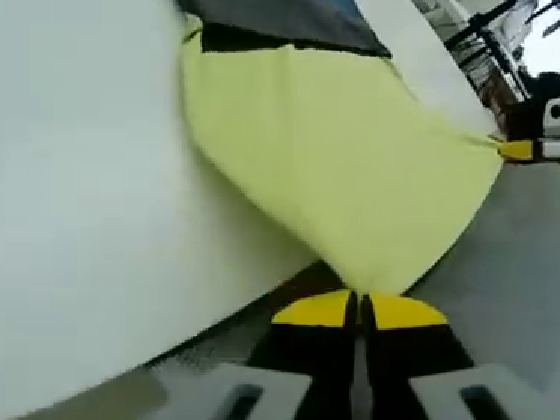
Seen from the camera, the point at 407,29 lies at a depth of 57.3 cm.
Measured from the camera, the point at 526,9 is 67.1 cm away.
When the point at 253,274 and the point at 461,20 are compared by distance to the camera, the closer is the point at 253,274.
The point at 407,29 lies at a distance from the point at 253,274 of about 64.4 cm.
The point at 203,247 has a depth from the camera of 18.2 cm.
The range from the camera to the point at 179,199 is 18.4 cm.
